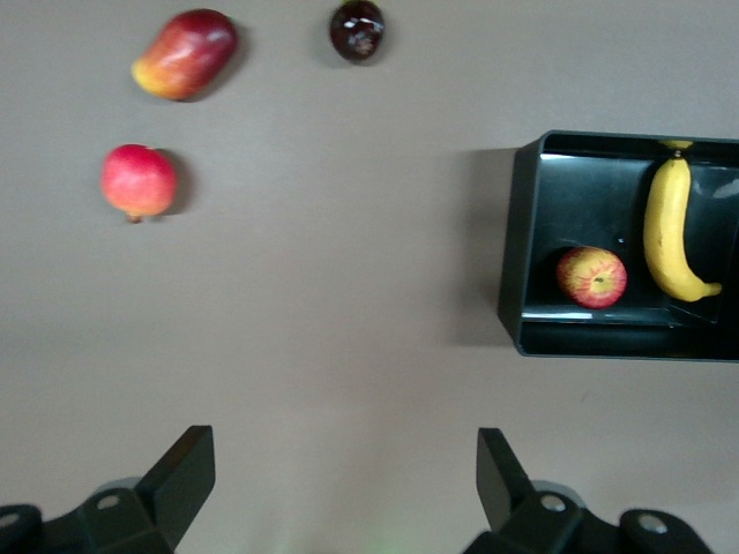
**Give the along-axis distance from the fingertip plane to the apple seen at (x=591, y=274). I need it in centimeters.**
35.6 cm

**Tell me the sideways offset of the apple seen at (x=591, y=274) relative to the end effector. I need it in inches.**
10.3 in to the right

